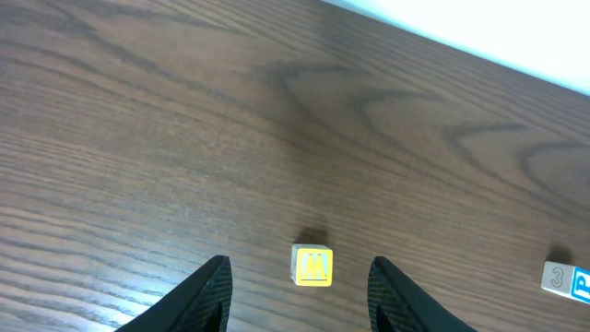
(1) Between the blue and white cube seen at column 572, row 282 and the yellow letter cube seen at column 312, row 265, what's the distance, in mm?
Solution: It's about 264mm.
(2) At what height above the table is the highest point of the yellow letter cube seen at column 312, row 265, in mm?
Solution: It reaches 31mm.
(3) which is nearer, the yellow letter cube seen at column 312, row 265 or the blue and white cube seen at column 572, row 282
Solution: Closer: the yellow letter cube
